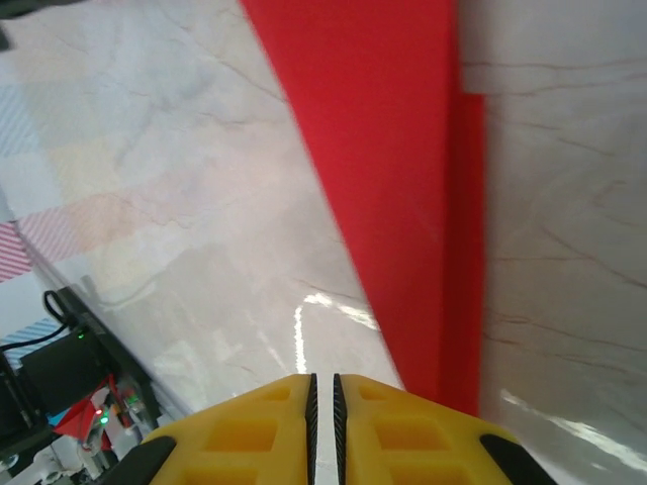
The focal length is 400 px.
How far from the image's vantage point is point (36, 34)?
0.194 m

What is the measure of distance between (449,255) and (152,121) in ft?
0.391

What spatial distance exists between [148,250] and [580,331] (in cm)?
18.9

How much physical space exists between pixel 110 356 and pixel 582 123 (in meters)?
0.391

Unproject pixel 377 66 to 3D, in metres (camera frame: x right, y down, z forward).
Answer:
(0.011, -0.032, 0.072)

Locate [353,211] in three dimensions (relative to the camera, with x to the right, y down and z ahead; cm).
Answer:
(0.8, -0.7, 8.9)

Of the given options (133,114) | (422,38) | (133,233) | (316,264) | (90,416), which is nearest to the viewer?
(422,38)

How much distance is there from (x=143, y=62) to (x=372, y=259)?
0.105 meters

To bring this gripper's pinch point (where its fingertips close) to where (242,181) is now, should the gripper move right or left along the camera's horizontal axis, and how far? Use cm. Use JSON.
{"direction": "left", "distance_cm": 2.4}

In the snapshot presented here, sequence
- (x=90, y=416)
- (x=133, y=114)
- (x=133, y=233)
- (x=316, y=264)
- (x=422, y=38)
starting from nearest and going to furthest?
(x=422, y=38) → (x=316, y=264) → (x=133, y=114) → (x=133, y=233) → (x=90, y=416)

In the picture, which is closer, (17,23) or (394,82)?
(394,82)

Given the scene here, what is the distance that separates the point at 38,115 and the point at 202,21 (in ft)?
0.682

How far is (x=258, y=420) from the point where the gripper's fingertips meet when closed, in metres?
0.027

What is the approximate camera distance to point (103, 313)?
354mm

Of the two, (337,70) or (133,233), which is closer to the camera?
(337,70)

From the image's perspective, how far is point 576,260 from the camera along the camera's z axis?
63 millimetres

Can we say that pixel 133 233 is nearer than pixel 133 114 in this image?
No

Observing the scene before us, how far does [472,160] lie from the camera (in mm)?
67

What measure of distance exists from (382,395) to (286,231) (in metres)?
0.054

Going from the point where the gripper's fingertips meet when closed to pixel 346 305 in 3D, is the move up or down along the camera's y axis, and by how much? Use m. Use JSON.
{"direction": "up", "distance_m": 0.018}

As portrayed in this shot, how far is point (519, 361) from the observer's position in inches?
3.05

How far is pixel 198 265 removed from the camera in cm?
16.5

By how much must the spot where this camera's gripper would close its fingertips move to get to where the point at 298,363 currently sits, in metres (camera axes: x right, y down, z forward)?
(-0.008, 0.007, 0.046)

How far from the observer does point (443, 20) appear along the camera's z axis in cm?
6.2

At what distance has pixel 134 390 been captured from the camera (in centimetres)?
33.7

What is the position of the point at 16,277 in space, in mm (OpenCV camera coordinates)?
(-447, 49, 583)

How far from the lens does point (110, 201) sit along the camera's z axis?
21.4cm
